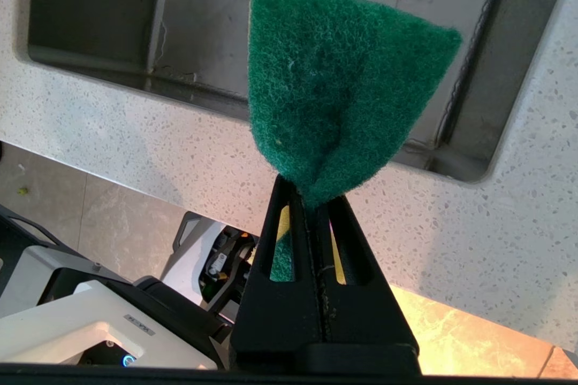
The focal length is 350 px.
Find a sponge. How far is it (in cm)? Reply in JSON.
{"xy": [336, 91], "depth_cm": 9.9}
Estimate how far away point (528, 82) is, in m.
0.252
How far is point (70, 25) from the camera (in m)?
0.444
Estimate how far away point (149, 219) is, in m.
1.513
